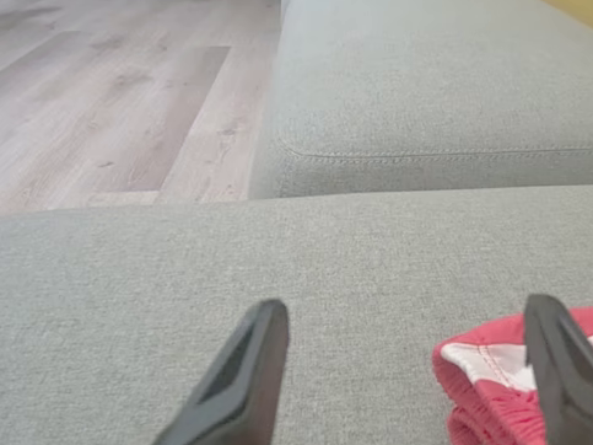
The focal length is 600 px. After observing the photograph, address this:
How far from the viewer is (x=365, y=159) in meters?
0.595

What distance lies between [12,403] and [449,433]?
18.8 cm

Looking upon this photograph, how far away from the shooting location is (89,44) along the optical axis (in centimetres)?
246.3

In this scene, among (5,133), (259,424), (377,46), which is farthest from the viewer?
(5,133)

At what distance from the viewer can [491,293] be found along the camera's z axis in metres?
0.298

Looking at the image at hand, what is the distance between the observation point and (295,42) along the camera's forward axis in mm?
975

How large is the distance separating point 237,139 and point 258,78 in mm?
548

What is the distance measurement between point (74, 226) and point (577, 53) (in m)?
0.666

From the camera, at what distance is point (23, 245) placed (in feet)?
1.351

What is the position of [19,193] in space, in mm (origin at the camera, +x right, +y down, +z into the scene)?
(-562, -56, 1348)

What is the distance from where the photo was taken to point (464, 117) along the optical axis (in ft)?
2.022

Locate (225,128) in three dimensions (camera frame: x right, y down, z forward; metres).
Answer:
(-0.176, -0.242, 1.630)

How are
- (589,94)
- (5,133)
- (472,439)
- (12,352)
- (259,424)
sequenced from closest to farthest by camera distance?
(259,424) → (472,439) → (12,352) → (589,94) → (5,133)

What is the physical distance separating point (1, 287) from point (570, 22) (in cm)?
96.4

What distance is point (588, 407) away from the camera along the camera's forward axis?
0.071m

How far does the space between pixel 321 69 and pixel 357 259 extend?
1.598 feet

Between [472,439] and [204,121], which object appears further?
[204,121]

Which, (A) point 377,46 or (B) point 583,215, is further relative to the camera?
(A) point 377,46

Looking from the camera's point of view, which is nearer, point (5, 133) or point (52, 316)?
point (52, 316)

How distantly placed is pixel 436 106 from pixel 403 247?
12.82 inches

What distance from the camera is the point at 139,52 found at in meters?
2.346

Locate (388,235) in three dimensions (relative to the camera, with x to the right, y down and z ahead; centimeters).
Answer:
(5.8, 0.8, 37.2)

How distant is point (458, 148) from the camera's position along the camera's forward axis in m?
0.590
